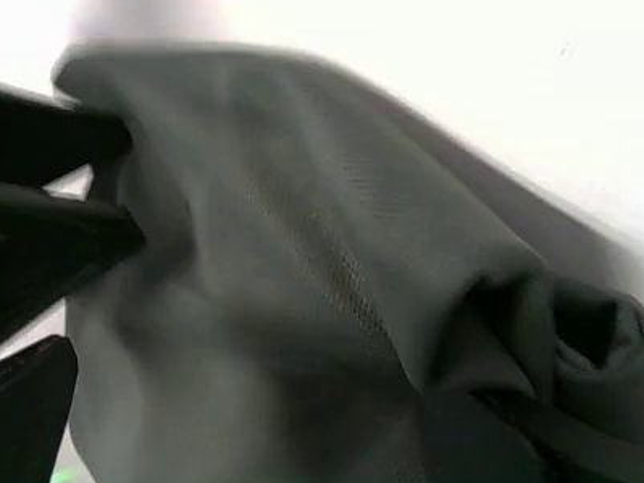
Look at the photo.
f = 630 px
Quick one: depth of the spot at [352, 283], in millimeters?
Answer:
That's 144 mm.
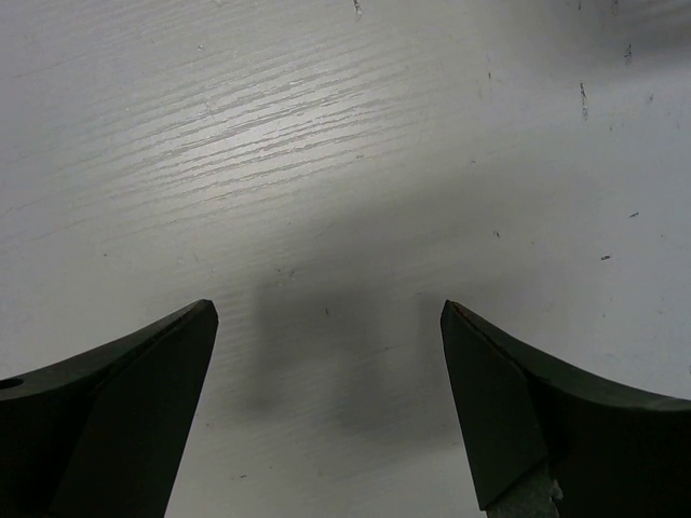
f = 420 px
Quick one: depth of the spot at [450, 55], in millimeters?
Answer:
That's 169 mm.
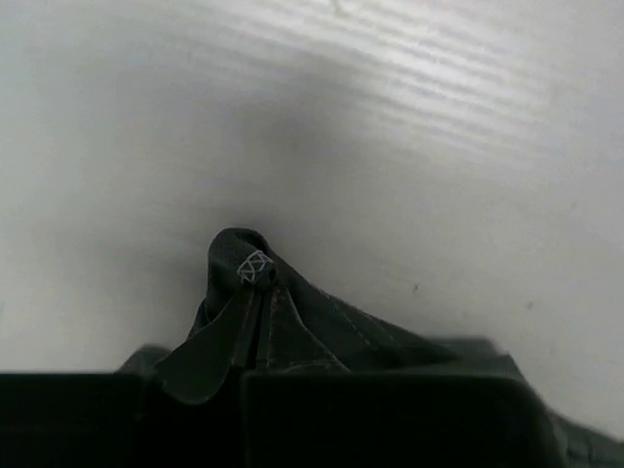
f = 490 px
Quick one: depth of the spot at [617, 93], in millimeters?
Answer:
That's 139 mm.
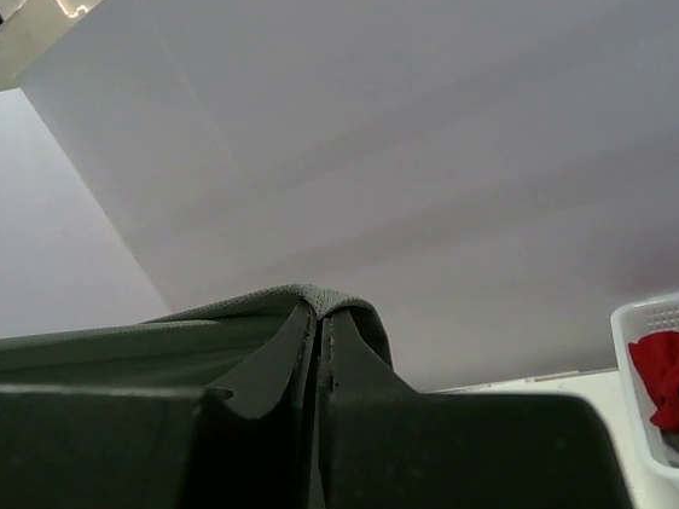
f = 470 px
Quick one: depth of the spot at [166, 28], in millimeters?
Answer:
That's 834 mm.
